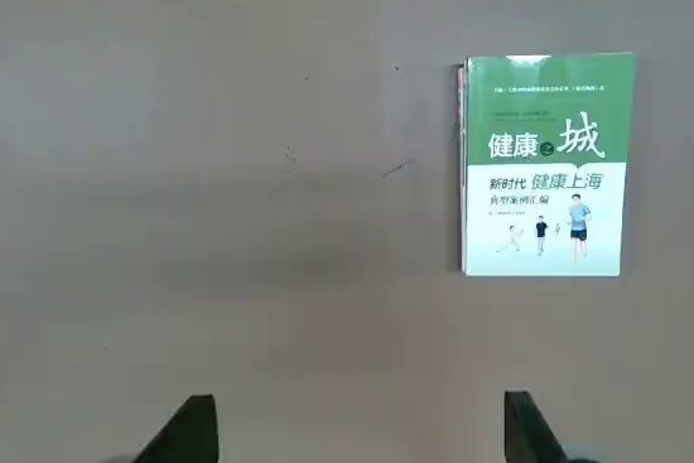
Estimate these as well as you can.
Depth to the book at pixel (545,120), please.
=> ~51.7 centimeters
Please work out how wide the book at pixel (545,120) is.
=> ~17.7 centimeters
